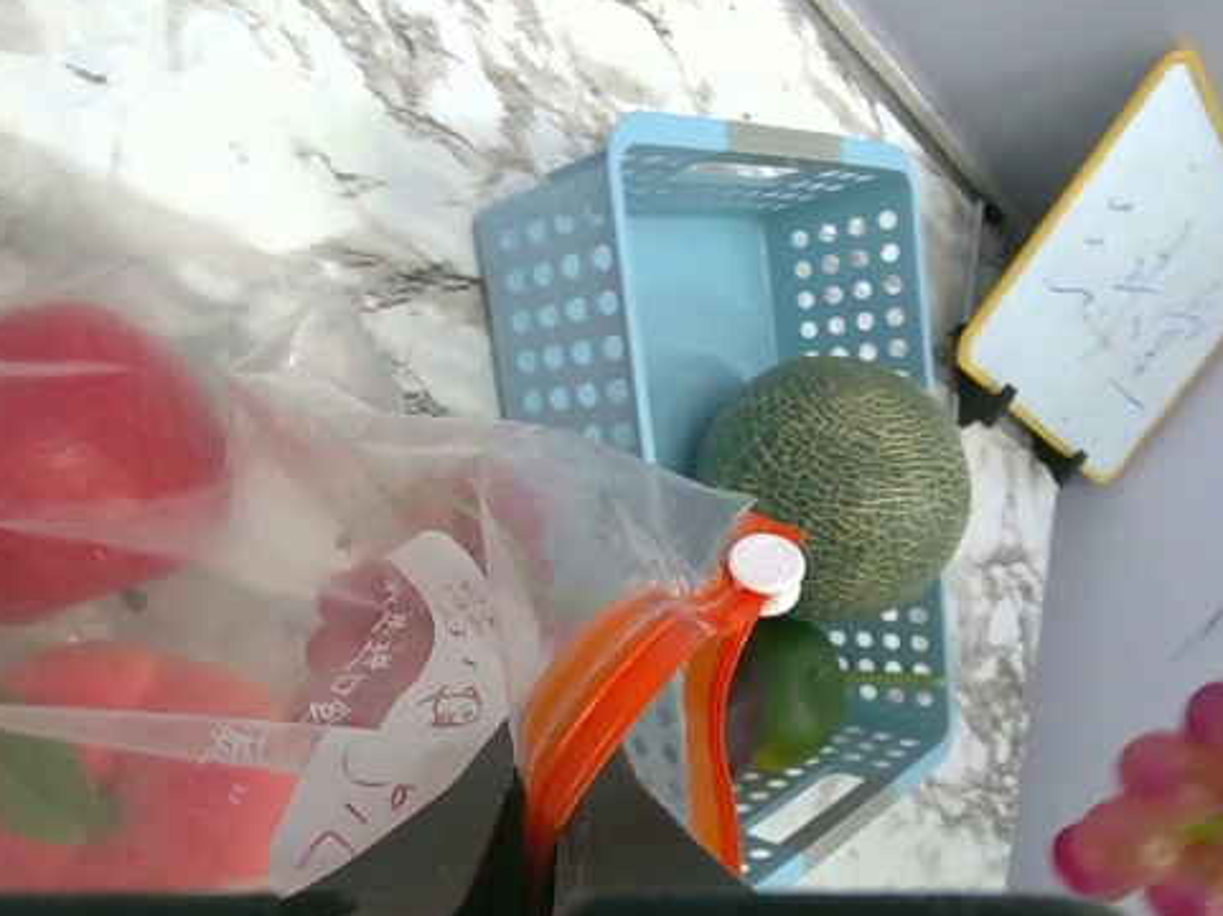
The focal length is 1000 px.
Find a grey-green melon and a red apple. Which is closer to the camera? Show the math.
Grey-green melon: pixel (845, 454), depth ≈ 40.1 cm
Red apple: pixel (54, 479), depth ≈ 23.6 cm
Depths: 23.6 < 40.1
Closer: red apple
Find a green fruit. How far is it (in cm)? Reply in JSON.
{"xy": [789, 650], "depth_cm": 45.4}
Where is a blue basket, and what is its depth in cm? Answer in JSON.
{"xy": [710, 250], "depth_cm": 48.1}
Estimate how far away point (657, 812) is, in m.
0.10
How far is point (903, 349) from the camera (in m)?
0.48
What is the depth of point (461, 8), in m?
0.38
